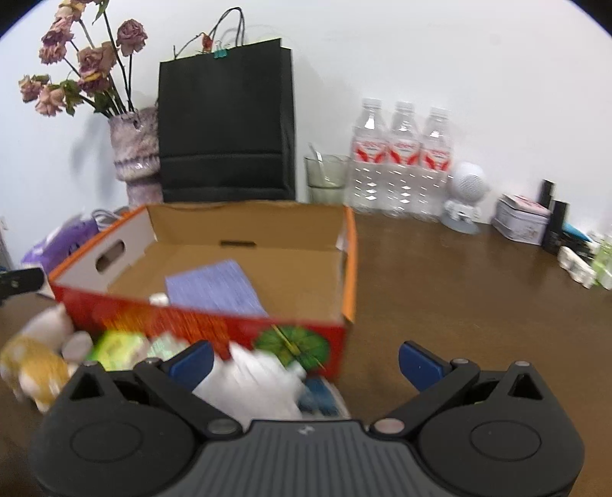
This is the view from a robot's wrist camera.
* **distance to the spot at [162, 156] minus distance to the spot at [203, 259]:** 6.9 centimeters
* **distance to the spot at [419, 73] minus distance to the brown table at [458, 298]:** 8.5 centimeters
* **sensor-to-cloth at [217, 286] distance:** 32.5 centimeters
* **camera depth of the spot at [202, 236]:** 43.2 centimeters
* **range to the spot at [269, 244]:** 42.5 centimeters
* **the spot at [491, 257] distance to camera:** 42.1 centimeters
* **distance camera to the spot at [241, 133]:** 43.4 centimeters
